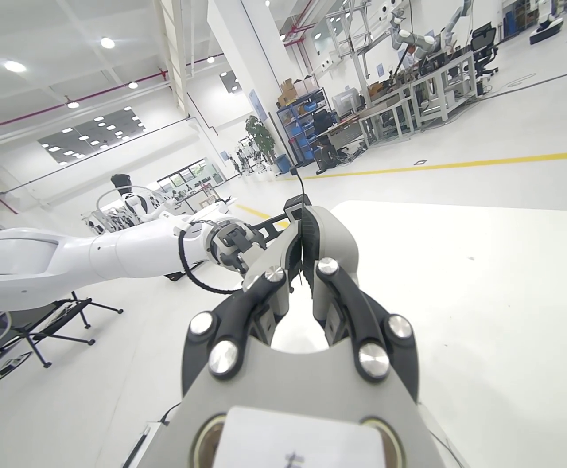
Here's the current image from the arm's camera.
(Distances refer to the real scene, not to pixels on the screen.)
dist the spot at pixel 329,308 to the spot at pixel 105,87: 8.3 meters
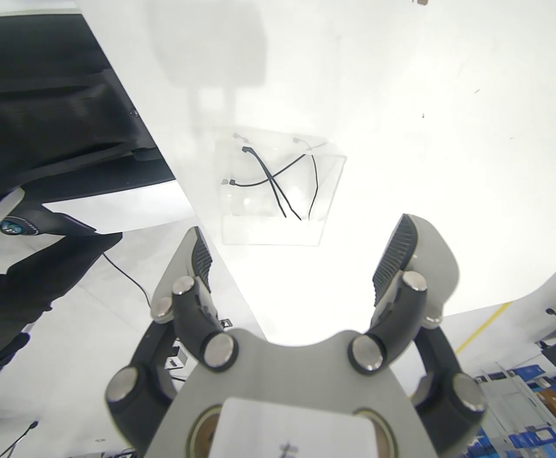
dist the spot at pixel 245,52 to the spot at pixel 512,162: 0.3 meters
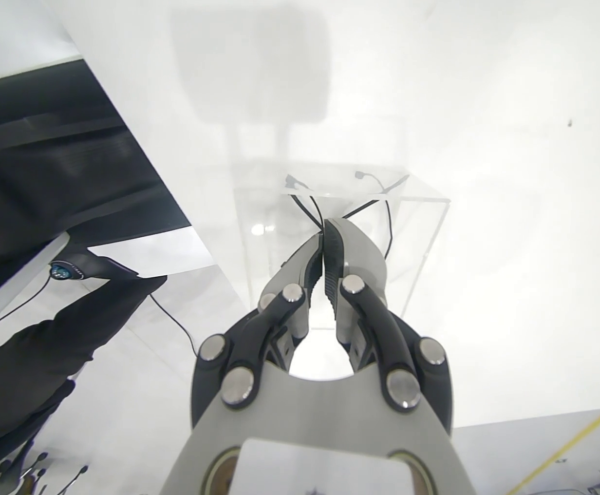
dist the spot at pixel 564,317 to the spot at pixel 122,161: 0.7 meters
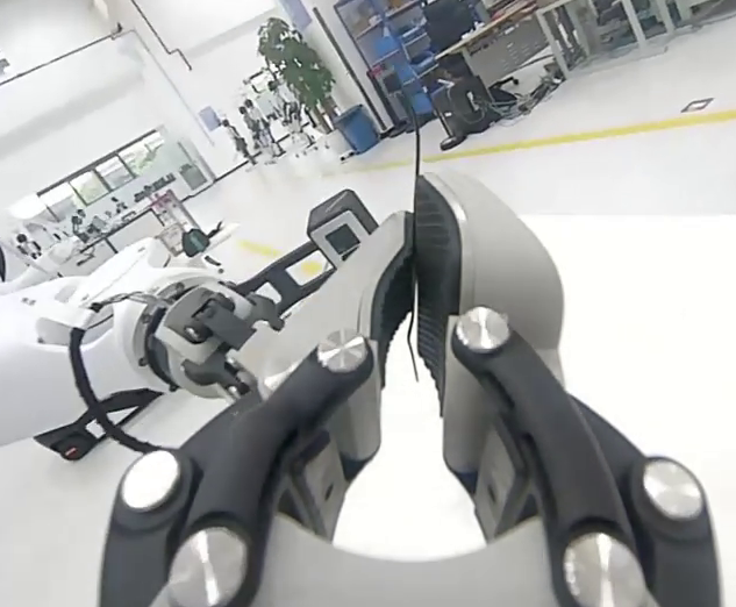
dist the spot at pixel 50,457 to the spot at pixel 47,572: 1.2 meters
